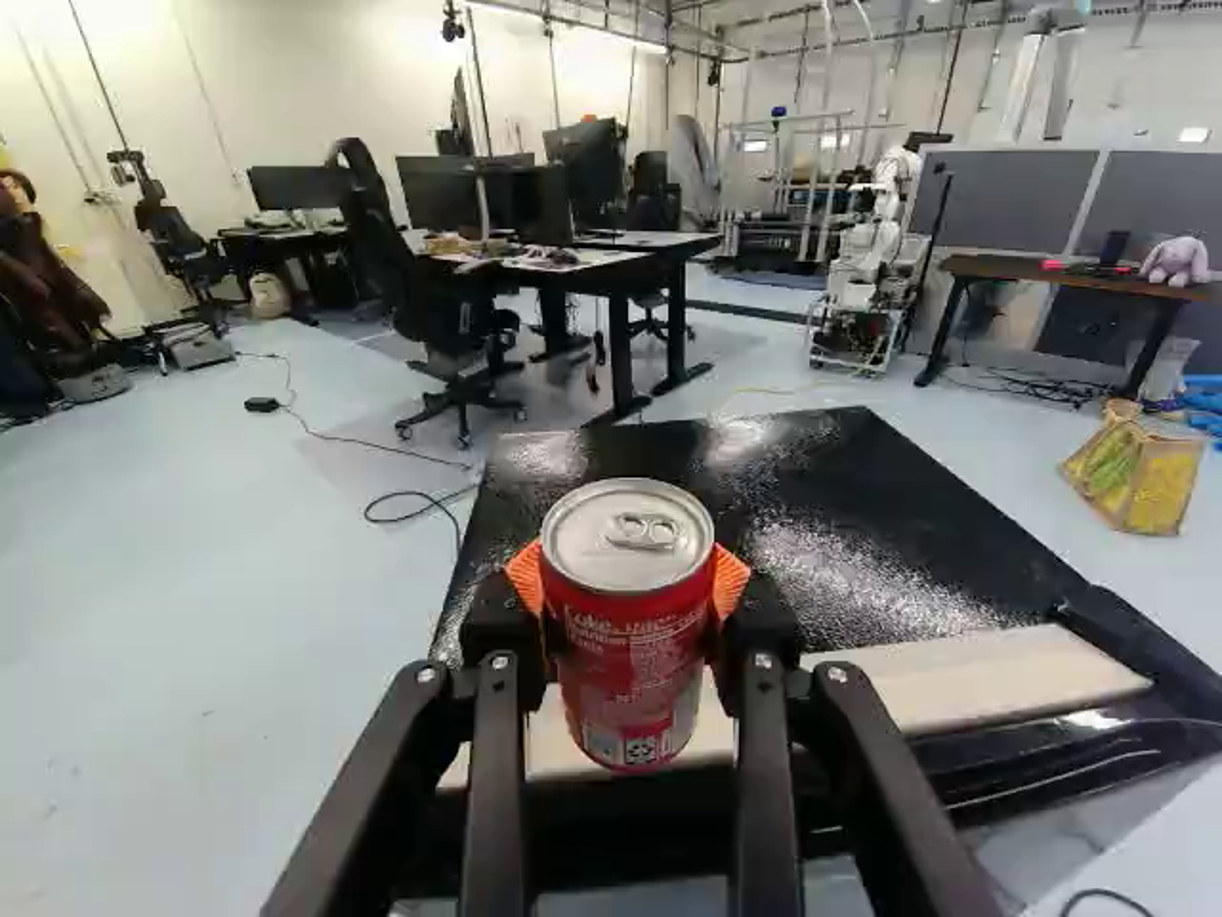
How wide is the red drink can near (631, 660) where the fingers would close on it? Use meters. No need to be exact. 0.05 m
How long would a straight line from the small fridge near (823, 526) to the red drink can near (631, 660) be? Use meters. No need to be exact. 0.30 m
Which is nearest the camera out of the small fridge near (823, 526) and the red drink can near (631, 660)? the red drink can
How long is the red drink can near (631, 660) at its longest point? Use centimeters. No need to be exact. 11 cm
